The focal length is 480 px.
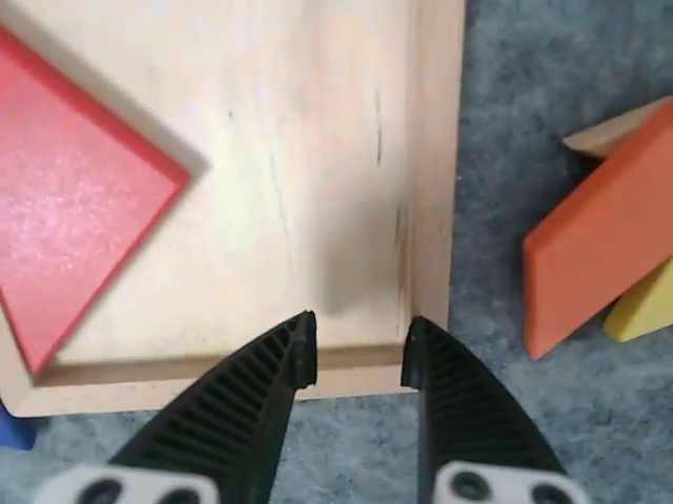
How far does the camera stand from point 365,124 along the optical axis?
0.385 ft

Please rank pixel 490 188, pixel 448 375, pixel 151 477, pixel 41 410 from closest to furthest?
pixel 151 477, pixel 448 375, pixel 490 188, pixel 41 410

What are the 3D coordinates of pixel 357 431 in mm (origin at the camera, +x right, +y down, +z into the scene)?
(8, 60, 154)

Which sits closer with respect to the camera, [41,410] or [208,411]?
[208,411]

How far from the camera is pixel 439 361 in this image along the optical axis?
0.349 feet

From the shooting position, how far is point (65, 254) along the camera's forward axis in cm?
12.8

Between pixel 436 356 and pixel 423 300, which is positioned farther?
pixel 423 300

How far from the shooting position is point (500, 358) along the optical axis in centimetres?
14.1

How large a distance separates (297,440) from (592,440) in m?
0.095

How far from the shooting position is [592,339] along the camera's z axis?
0.138 meters

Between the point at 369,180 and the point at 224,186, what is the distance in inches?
1.48

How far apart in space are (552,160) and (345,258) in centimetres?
5.8

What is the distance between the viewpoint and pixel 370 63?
4.42 inches

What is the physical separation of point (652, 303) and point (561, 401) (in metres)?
0.041

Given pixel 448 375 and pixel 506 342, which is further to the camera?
pixel 506 342

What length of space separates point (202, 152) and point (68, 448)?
111mm

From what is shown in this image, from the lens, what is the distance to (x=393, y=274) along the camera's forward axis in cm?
13.3

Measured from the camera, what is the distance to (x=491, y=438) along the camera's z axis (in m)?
0.086

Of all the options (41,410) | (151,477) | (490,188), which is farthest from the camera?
(41,410)

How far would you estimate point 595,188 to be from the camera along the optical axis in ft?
0.365

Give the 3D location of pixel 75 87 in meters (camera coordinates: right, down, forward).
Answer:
(-0.061, -0.038, 0.115)

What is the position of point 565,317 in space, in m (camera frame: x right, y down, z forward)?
(0.060, 0.018, 0.124)

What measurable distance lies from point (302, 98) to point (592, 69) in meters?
0.068
